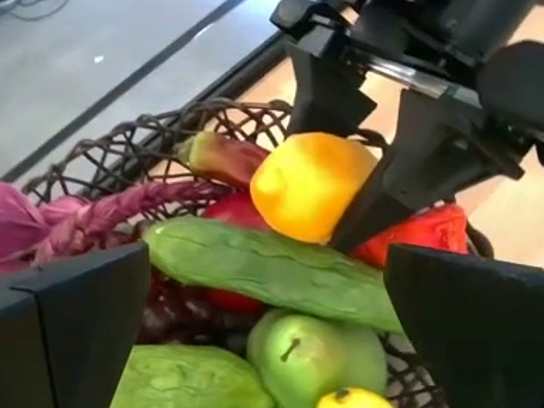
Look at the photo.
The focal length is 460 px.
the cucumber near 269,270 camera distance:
23 centimeters
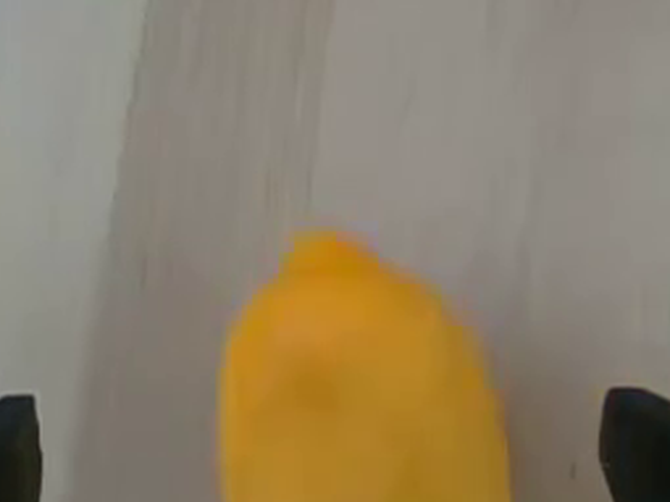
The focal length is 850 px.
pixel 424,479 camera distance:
13 centimeters
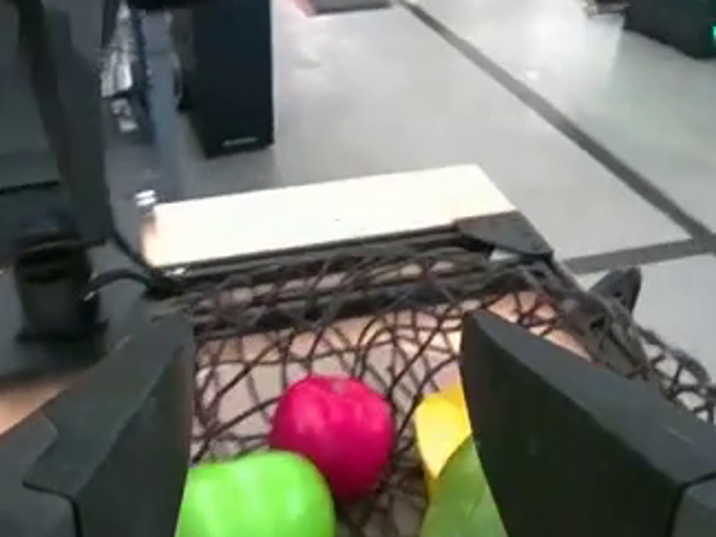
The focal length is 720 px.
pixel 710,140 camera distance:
254 centimeters
